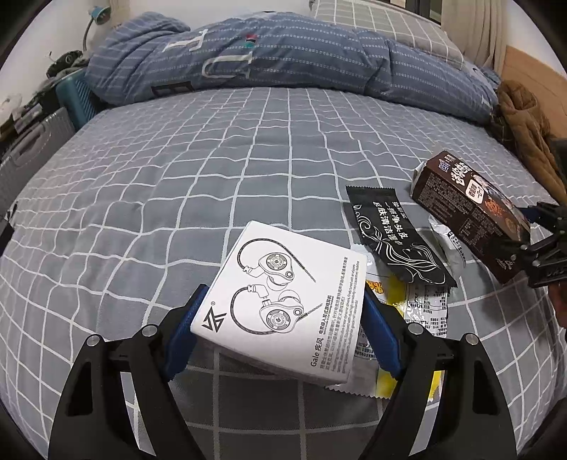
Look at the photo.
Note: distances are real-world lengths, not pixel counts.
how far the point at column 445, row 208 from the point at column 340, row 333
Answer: 17.1 cm.
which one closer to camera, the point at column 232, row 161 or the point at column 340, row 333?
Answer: The point at column 340, row 333.
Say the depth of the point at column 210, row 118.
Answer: 36.2 cm.
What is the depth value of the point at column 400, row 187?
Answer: 21.6 cm.
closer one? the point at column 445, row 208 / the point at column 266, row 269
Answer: The point at column 266, row 269.
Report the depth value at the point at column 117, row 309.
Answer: 11.7 cm.
